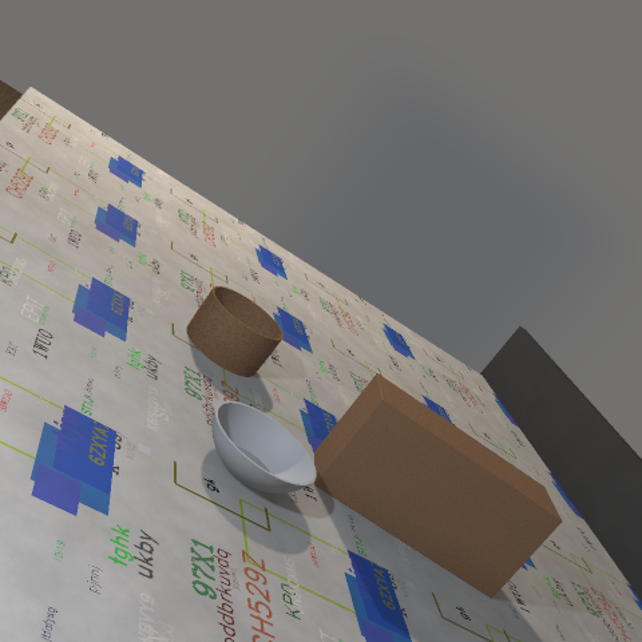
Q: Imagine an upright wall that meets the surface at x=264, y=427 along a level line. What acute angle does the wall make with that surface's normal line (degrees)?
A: 64
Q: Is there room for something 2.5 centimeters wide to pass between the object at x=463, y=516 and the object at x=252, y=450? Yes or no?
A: Yes
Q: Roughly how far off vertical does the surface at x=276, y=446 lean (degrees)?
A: 35
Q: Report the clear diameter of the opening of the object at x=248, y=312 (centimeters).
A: 10.1
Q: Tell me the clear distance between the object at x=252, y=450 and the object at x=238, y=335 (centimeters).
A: 14.9
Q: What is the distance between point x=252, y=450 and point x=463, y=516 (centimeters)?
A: 24.5
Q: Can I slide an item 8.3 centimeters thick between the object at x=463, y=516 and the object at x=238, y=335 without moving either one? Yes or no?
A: Yes
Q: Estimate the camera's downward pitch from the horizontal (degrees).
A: 14
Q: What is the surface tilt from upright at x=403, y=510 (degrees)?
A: 0
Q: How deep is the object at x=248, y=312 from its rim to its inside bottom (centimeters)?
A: 5.7
